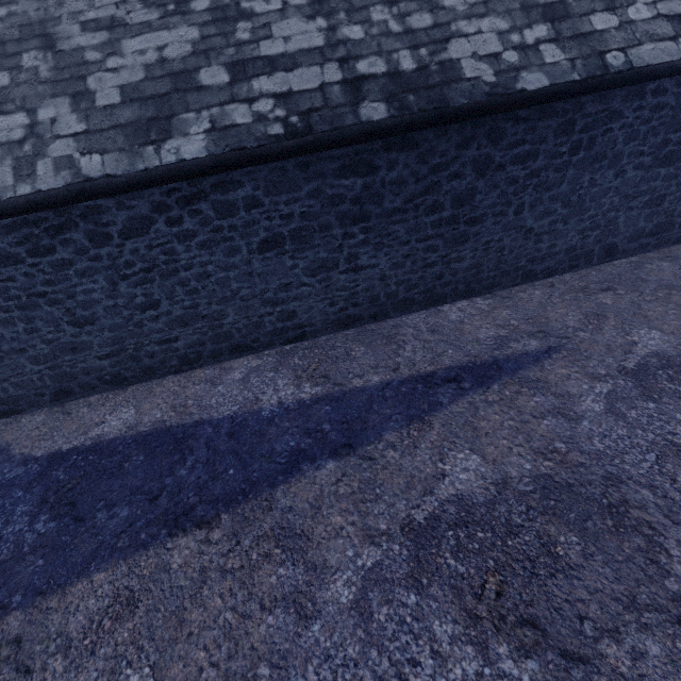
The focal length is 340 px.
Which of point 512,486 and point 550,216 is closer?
point 512,486

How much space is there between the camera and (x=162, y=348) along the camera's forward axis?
5258mm

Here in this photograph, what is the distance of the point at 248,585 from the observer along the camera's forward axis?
2984 mm

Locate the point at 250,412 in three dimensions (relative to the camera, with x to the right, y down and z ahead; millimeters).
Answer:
(-1222, 976, 4629)

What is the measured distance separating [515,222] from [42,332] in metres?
7.12

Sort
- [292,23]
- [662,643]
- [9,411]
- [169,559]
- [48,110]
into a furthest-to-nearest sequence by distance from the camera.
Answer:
[9,411] → [292,23] → [48,110] → [169,559] → [662,643]

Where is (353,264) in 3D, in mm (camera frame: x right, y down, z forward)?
(201, -1149, 5145)

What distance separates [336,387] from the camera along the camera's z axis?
474 cm

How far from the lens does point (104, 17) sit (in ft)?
13.9

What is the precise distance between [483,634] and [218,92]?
5.86m

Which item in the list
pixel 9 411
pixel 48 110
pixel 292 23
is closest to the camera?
pixel 48 110

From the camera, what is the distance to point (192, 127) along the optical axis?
3914mm

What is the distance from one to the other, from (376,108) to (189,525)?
5080 millimetres

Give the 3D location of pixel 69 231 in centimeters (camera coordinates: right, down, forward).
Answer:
(-327, -132, 411)

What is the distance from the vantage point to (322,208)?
15.0 ft

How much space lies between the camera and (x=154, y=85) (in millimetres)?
4000

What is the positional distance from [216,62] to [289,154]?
4.84 feet

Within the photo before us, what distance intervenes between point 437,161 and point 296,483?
4420 millimetres

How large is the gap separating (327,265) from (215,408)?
261cm

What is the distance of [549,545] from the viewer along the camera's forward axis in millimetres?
2871

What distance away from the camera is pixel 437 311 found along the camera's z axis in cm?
582

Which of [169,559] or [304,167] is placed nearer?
[169,559]

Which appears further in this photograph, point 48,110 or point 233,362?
point 233,362
